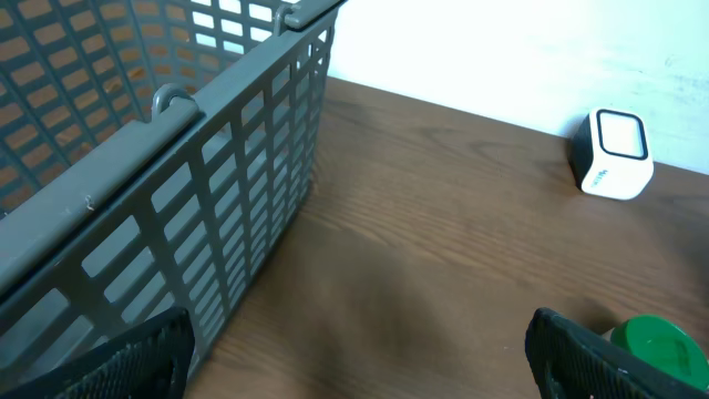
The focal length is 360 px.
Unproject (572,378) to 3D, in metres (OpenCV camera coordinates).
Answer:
(0.047, 0.039, 0.078)

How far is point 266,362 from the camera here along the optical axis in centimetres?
33.7

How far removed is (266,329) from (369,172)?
264 mm

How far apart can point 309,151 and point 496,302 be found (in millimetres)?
268

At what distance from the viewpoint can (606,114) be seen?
546mm

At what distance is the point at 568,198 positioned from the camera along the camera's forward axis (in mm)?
535

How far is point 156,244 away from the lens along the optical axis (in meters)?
0.17

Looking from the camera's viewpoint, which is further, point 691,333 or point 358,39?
point 358,39

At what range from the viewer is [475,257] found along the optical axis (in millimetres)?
446

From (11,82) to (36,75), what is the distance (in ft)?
0.07

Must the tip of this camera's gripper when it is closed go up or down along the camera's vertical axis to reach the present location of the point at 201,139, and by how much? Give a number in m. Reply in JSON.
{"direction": "up", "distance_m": 0.059}

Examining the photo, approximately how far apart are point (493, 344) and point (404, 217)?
0.18m

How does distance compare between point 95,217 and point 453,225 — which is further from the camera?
point 453,225

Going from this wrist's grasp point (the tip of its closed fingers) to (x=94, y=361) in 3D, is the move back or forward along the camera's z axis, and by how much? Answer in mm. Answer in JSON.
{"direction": "back", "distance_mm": 28}

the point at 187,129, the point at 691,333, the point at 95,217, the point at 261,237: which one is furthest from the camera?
the point at 691,333

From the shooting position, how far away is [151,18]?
0.39m

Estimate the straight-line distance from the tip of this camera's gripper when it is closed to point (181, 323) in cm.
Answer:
4.7

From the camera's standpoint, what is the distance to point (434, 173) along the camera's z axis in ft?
1.77

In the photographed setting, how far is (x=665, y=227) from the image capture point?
0.52 meters

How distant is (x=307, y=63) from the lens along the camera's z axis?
0.839ft

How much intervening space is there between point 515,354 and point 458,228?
0.535 ft

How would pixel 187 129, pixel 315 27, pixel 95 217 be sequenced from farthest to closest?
1. pixel 315 27
2. pixel 187 129
3. pixel 95 217

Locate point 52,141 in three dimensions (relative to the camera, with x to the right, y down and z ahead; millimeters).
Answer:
(-309, -60, 360)

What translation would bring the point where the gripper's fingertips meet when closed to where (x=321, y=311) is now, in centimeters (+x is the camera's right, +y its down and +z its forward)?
(-3.7, 8.3, 28.2)

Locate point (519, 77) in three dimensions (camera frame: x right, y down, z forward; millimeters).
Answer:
(269, -206, 598)

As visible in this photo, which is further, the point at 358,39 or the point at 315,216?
the point at 358,39

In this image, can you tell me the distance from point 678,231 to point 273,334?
57.9 centimetres
